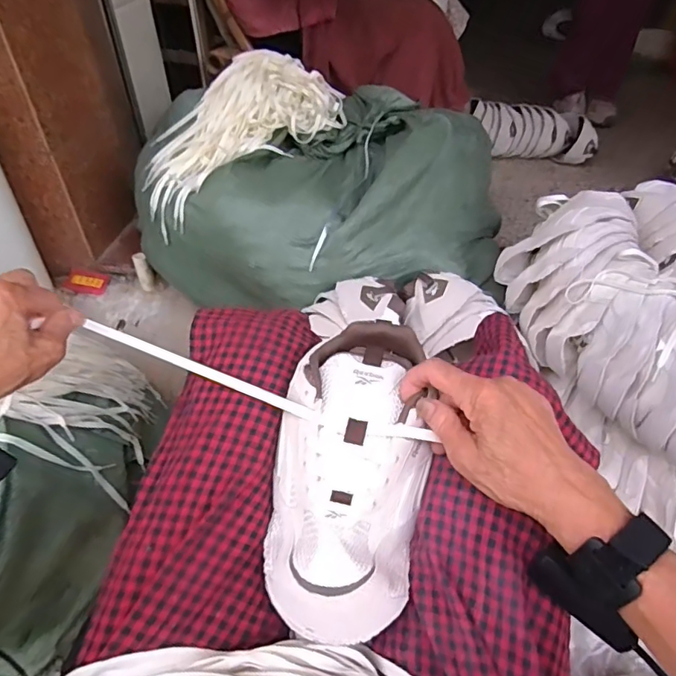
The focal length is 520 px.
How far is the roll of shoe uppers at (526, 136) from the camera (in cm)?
154.4
